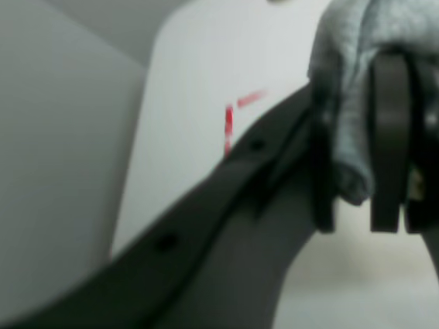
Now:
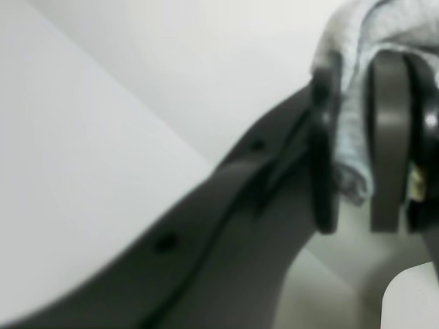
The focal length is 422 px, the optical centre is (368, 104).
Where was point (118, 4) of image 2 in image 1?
out of view
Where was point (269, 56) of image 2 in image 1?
out of view
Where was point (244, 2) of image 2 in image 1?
out of view
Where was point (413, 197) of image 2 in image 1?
on the gripper
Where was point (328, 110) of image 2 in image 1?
on the gripper
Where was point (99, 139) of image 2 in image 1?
out of view
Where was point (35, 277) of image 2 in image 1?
out of view
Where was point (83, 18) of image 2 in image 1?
out of view
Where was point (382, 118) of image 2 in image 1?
moved
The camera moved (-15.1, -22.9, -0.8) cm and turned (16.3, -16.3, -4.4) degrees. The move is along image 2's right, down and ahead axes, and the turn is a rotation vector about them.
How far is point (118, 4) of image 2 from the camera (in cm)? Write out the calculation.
Match in image 1: out of view, so can't triangulate
Estimated depth ≈ 56.1 cm
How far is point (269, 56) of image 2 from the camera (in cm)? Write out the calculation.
Match in image 1: out of view, so can't triangulate
Estimated depth ≈ 57.3 cm
